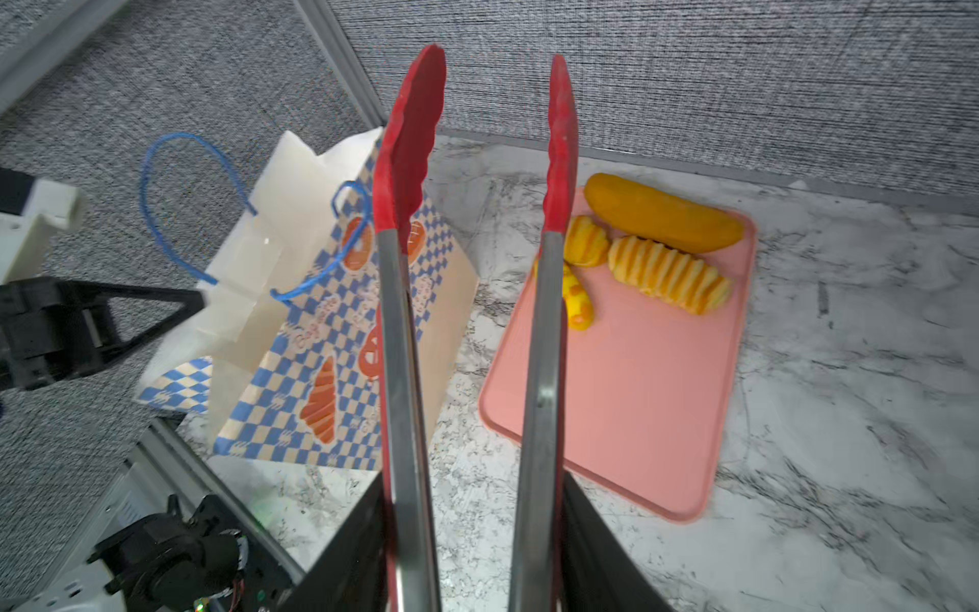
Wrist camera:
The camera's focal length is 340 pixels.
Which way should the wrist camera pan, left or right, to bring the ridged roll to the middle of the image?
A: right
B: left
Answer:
A: right
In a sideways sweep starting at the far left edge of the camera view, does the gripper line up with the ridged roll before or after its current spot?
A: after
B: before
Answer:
A: after
